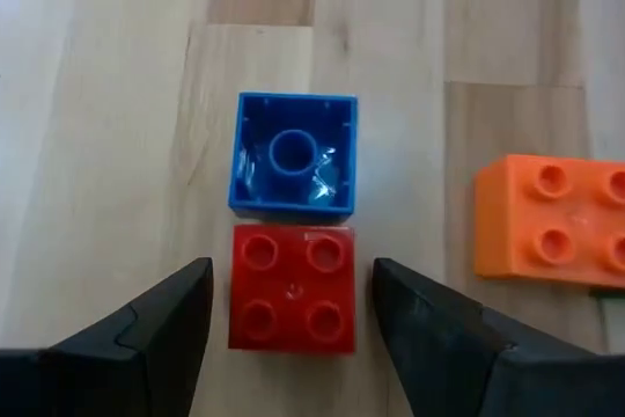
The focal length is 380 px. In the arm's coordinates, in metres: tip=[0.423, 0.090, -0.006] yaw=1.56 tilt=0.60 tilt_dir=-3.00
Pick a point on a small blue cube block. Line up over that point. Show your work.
Small blue cube block: at (295, 132)
Spot straight below the gripper: (297, 277)
Gap right in the picture ≈ 0.001 m
Gap up in the picture ≈ 0.035 m
Picture right, in the arm's axes = (cos(yaw), sin(yaw)) = (cos(1.56), sin(1.56)) = (0.011, 1.000)
Picture up, in the arm's axes = (-sin(yaw), cos(yaw)) = (-1.000, 0.011)
Move = gap right × picture right + gap up × picture up = 0.001 × (0.011, 1.000) + 0.035 × (-1.000, 0.011) = (-0.035, 0.001) m
Goal = tip + move = (0.423, 0.090) + (-0.035, 0.001) = (0.388, 0.091) m
Distance to move = √((-0.035)² + 0.001²) = 0.035 m
Lined up before moving (within 0.02 m)? 0.035 ≥ 0.02, so no
